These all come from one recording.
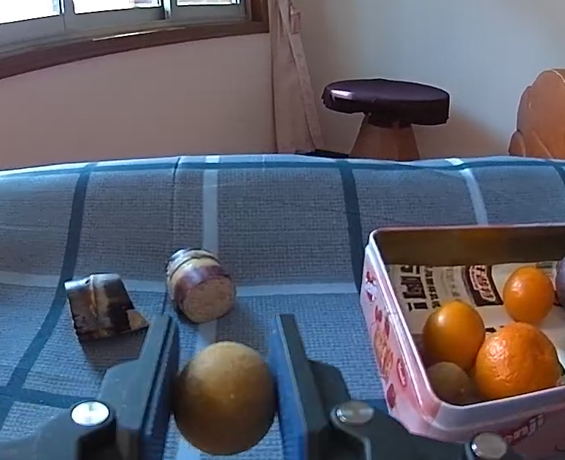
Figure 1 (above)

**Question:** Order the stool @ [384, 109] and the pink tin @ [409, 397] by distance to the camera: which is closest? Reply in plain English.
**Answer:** Of the two, the stool @ [384, 109] and the pink tin @ [409, 397], the one nearest the camera is the pink tin.

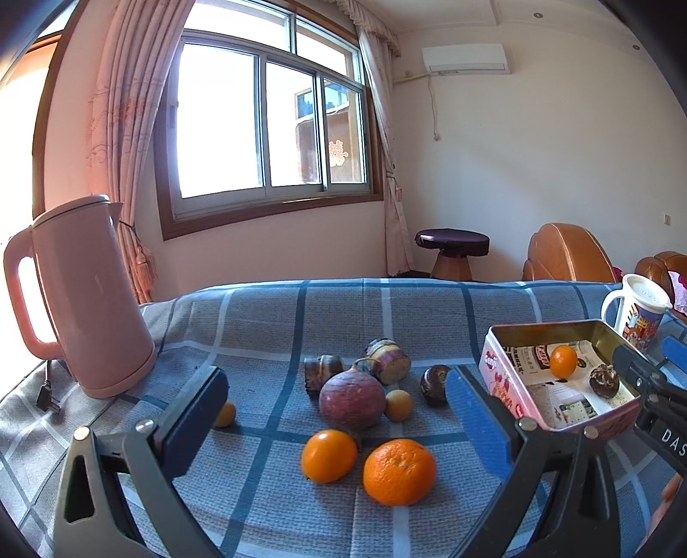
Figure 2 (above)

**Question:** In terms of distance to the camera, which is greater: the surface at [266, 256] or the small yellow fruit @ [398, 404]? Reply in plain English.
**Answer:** In terms of distance to the camera, between the surface at [266, 256] and the small yellow fruit @ [398, 404] the larger belongs to the surface at [266, 256].

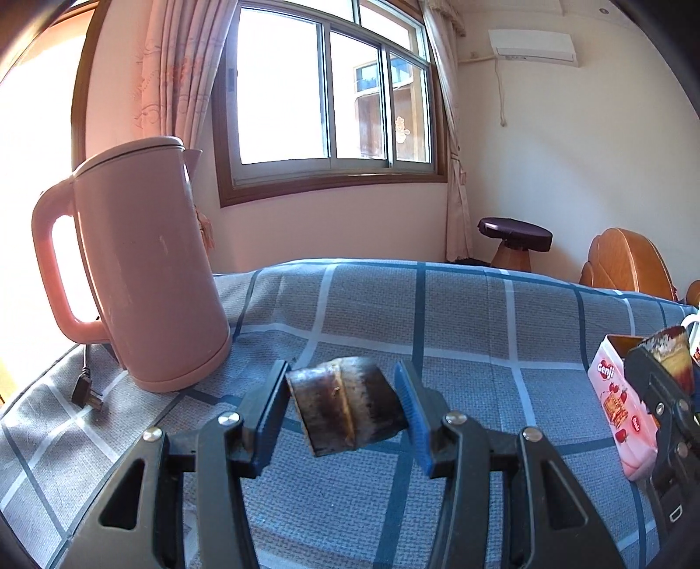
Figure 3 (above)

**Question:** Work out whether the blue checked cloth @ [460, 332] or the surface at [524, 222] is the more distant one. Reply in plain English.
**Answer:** Comparing the blue checked cloth @ [460, 332] with the surface at [524, 222], the object at greater depth is the surface at [524, 222].

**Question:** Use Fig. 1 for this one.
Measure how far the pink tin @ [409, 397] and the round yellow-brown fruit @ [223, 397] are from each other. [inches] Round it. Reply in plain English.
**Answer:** The round yellow-brown fruit @ [223, 397] lies at a distance from the pink tin @ [409, 397] of about 4 in.

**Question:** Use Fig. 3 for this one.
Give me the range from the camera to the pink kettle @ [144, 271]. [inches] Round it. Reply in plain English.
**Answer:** The depth at the pink kettle @ [144, 271] is 7 in.

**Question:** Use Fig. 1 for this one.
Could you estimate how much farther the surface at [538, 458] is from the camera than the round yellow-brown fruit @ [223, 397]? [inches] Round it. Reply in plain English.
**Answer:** With the round yellow-brown fruit @ [223, 397] set to zero depth, the surface at [538, 458] sits at 3 in.

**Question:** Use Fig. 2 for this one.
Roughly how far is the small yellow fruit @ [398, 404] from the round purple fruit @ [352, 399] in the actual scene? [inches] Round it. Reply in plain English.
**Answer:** The direct distance between the small yellow fruit @ [398, 404] and the round purple fruit @ [352, 399] works out to 2 in.

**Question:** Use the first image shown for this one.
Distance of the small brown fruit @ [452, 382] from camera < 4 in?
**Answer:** Nope.

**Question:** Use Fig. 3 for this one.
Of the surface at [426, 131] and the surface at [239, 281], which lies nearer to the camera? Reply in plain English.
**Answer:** Between the surface at [239, 281] and the surface at [426, 131], the nearer to the camera turns out to be the surface at [239, 281].

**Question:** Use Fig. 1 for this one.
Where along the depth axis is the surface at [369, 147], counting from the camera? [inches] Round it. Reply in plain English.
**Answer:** From the lens, the surface at [369, 147] is about 80 in away.

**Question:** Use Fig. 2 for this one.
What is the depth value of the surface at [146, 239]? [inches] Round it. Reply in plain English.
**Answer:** The range from the camera to the surface at [146, 239] is 32 in.

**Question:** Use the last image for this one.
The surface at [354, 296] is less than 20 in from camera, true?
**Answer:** Yep.

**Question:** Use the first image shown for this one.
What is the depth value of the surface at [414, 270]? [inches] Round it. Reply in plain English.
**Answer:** The picture puts the surface at [414, 270] at a depth of 12 in.

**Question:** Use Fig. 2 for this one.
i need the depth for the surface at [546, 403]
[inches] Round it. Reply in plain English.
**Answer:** The range from the camera to the surface at [546, 403] is 7 in.

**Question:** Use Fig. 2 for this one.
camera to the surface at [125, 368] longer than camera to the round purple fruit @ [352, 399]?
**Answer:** Yep.

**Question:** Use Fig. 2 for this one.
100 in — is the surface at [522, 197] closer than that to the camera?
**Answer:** Yep.

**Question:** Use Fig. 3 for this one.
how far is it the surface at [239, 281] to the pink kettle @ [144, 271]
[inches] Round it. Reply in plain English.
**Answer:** In the real scene, the surface at [239, 281] and the pink kettle @ [144, 271] are separated by 7 in, point to point.

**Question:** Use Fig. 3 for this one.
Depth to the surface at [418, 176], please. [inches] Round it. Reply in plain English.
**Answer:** Looking through the camera, the surface at [418, 176] is about 67 in away.

